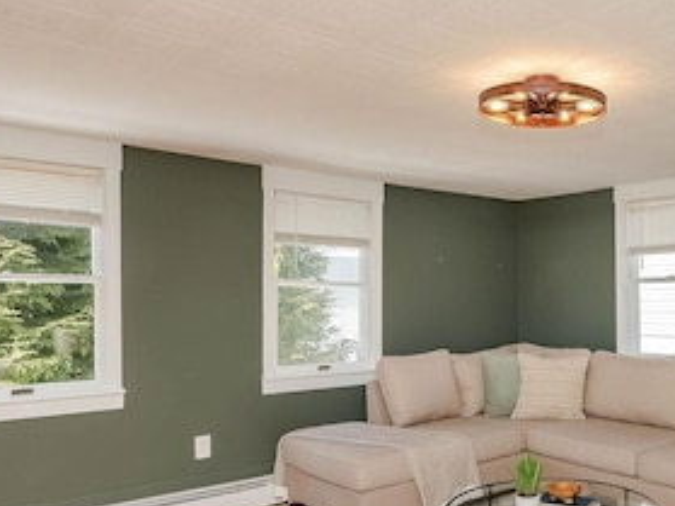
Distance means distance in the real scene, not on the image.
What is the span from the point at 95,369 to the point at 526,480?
2612 millimetres

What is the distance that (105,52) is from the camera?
2835 mm

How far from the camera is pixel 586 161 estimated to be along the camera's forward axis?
427 centimetres

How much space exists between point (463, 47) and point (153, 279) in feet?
9.06

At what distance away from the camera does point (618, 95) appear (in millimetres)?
2881

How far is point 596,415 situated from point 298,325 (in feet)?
7.22

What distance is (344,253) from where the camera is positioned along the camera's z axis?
535 centimetres

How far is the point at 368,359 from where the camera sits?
5342mm

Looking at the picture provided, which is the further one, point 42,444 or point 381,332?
point 381,332

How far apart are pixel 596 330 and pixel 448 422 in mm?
1578

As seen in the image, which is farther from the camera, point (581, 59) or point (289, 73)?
point (289, 73)

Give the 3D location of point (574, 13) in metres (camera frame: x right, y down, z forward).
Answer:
(0.73, -0.74, 2.08)

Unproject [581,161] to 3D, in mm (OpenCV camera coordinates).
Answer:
(1558, -596, 4275)

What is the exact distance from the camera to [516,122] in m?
2.82

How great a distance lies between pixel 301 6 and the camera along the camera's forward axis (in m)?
2.25

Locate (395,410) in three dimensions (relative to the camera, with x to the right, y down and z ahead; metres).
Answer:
(0.40, 1.05, 4.65)

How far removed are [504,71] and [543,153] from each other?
62.4 inches

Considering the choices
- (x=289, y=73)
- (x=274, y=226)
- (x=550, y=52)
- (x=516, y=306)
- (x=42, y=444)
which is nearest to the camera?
(x=550, y=52)

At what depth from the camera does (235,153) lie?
4613mm

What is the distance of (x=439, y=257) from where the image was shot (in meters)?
5.72

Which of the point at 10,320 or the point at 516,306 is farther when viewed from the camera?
the point at 516,306

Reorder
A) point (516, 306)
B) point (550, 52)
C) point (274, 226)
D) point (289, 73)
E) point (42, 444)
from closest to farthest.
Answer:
point (550, 52) → point (289, 73) → point (42, 444) → point (274, 226) → point (516, 306)

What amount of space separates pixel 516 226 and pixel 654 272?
151cm
